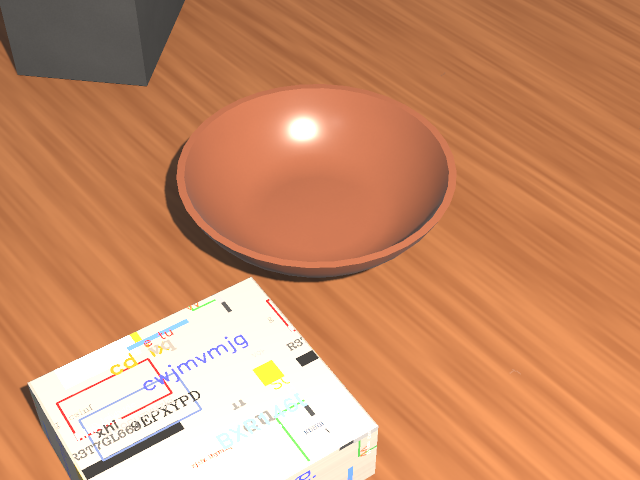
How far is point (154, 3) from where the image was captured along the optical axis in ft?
1.577

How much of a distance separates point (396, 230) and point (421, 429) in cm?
9.0

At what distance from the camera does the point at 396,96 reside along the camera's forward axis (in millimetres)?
478

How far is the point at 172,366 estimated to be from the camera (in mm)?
328

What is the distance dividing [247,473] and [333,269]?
0.089 metres

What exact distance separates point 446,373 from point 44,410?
0.457 feet

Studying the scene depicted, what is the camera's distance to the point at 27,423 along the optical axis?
1.137 ft

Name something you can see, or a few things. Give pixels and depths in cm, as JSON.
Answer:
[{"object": "box", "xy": [207, 401], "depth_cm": 31.8}]

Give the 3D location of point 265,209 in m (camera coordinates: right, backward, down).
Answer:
(-0.022, -0.417, -0.013)

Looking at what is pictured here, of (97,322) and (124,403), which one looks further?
(97,322)

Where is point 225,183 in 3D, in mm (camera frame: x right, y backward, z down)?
(-39, -418, -23)

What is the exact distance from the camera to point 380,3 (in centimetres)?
53.6

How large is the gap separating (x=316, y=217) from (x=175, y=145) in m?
0.081

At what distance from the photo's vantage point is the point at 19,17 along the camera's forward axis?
0.465m

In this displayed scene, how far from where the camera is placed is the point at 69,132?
0.459 metres

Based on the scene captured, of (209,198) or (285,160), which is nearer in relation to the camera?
(209,198)

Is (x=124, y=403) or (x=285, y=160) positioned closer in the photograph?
(x=124, y=403)

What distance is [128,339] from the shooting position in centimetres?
33.6
